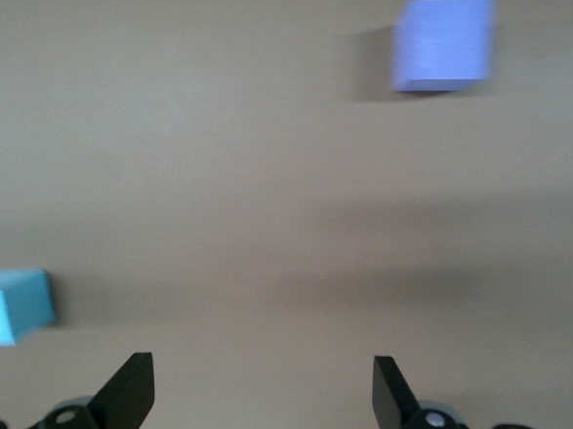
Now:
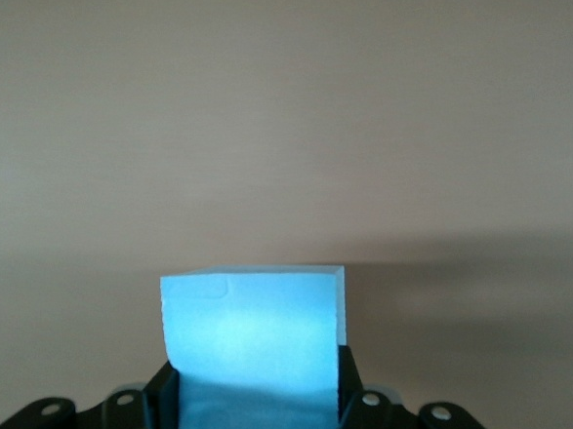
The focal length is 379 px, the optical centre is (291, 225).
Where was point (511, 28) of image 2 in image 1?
[285, 32]
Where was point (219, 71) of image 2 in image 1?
[100, 57]
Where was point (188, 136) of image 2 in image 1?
[83, 102]
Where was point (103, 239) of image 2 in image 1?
[31, 174]
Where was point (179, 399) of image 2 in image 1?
on the gripper
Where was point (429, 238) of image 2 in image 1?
[242, 169]
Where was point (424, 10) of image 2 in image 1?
[231, 18]
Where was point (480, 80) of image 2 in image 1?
[268, 66]
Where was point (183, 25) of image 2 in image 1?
[72, 22]
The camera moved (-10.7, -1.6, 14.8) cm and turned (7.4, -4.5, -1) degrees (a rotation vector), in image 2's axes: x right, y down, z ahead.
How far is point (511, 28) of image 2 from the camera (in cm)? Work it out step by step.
In image 1: (285, 32)
Lens distortion: small
With the camera's turn undone = (285, 32) rotated by (-7.4, 4.5, 1) degrees = (317, 90)
Shift in x = 317 - 511 = -194 px
Pixels from centre = 317 - 291 = 26 px
Depth = (focal length · move right - pixels from centre · move ahead) / shift = (379 · (-10.7) - 26 · 14.8) / (-194) = (-4055.3 - 384.8) / (-194) = -4440.1 / (-194) = 22.9 cm
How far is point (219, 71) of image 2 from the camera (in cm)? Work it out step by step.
In image 1: (100, 57)
Lens distortion: small
With the camera's turn undone = (100, 57) rotated by (-7.4, 4.5, 1) degrees = (146, 115)
Shift in x = 146 - 219 = -73 px
Pixels from centre = 146 - 291 = -145 px
Depth = (focal length · move right - pixels from centre · move ahead) / shift = (379 · (-10.7) - (-145) · 14.8) / (-73) = (-4055.3 - (-2146)) / (-73) = -1909.3 / (-73) = 26.2 cm
